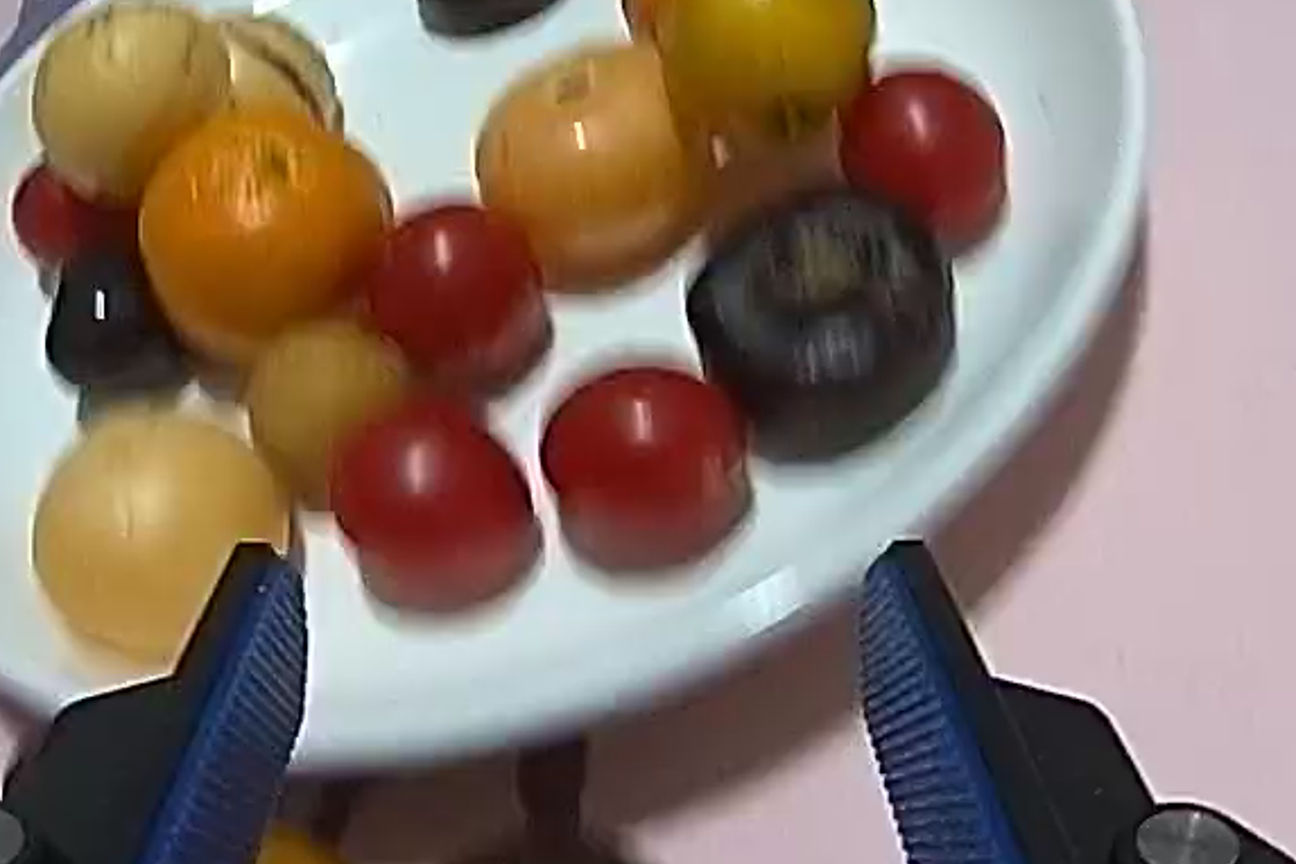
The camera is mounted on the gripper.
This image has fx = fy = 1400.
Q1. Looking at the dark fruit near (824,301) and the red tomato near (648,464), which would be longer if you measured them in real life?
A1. The dark fruit

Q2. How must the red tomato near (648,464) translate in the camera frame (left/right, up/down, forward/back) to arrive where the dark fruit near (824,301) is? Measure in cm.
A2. 2.7 cm to the right, 2.2 cm up and 1.2 cm forward

